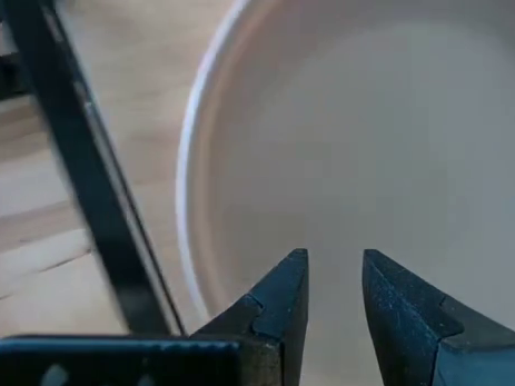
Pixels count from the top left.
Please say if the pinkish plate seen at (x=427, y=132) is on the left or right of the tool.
It's right for the pinkish plate seen at (x=427, y=132).
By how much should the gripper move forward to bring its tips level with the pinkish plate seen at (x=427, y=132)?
Roughly 5.7cm ahead of the tips.
